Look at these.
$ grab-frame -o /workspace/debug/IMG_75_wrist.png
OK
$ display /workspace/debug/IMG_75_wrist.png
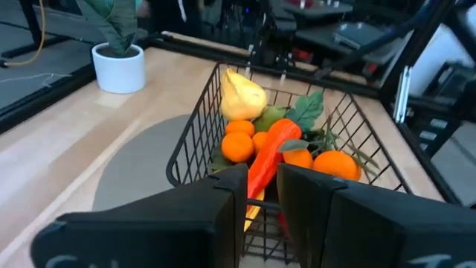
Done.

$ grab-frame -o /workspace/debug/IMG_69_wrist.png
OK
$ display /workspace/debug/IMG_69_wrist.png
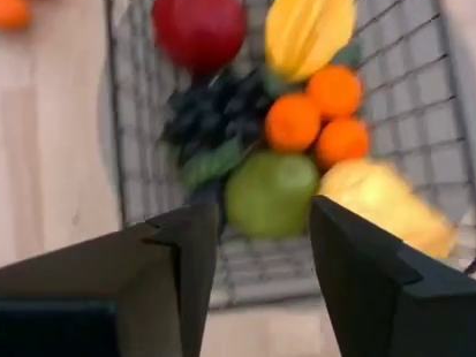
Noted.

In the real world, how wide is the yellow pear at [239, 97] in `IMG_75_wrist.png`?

The yellow pear at [239, 97] in `IMG_75_wrist.png`: about 70 mm.

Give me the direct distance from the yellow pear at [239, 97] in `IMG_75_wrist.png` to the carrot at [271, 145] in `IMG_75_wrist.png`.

Around 102 mm, point to point.

